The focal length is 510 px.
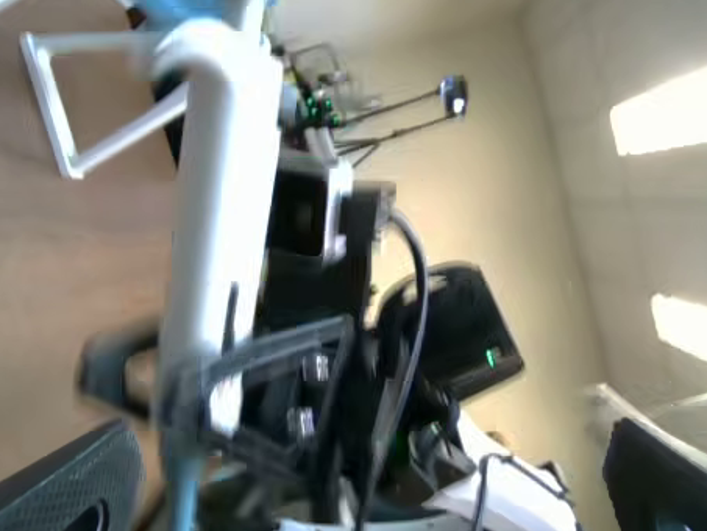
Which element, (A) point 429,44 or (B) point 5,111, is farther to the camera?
(A) point 429,44

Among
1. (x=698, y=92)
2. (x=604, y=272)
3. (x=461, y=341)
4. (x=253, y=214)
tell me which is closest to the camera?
(x=253, y=214)

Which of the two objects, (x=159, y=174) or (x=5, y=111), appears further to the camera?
(x=159, y=174)

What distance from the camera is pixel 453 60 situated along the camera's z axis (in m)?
3.264

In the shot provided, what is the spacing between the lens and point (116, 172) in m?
0.734

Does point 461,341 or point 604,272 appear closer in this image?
point 461,341

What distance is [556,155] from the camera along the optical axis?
327.3 cm

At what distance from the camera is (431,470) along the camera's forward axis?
29.7 centimetres

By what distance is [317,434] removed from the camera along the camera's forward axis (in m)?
0.186

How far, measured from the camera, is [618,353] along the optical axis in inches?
126.22

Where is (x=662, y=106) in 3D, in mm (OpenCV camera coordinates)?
(1266, -648, 2038)

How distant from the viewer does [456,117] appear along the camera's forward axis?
3211 millimetres

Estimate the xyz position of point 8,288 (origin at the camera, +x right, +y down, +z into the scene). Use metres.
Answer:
(-0.319, 0.021, 0.469)

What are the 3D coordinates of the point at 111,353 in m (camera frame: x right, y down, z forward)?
(-0.074, 0.027, 0.156)

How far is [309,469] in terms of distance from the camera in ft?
0.602

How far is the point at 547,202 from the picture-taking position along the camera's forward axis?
3312 mm

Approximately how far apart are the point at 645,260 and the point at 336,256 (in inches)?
113.64

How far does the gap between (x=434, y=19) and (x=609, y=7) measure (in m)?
1.041

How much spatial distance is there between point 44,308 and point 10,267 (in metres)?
0.053

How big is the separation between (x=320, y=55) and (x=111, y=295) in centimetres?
291.7

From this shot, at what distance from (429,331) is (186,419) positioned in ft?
0.526

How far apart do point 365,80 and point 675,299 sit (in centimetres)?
220.2

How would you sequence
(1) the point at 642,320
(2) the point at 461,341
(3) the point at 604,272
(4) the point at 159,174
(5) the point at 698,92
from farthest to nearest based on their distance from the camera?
(3) the point at 604,272 > (1) the point at 642,320 > (5) the point at 698,92 > (4) the point at 159,174 > (2) the point at 461,341
